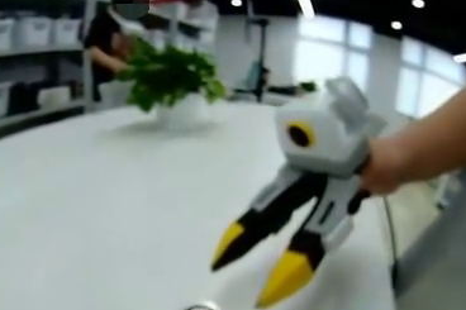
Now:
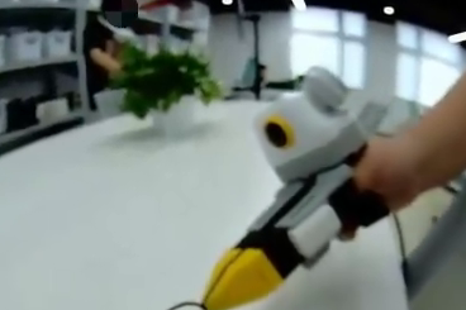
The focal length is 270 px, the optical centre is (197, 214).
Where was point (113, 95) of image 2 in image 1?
[119, 87]
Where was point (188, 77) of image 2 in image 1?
[195, 76]
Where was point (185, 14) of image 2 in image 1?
[194, 12]
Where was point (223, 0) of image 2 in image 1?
[232, 1]
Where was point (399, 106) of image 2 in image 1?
[398, 120]
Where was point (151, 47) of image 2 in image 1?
[158, 42]
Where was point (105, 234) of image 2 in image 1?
[110, 220]
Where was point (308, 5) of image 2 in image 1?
[316, 13]
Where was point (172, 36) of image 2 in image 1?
[180, 32]
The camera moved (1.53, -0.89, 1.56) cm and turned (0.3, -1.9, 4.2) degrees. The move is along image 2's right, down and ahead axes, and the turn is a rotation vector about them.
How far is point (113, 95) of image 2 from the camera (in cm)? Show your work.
In image 1: (119, 87)
Lens distortion: too large to triangulate
Estimated depth ~ 124.0 cm
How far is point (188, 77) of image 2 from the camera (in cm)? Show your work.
In image 1: (195, 76)
Lens distortion: too large to triangulate
Estimated depth ~ 71.8 cm
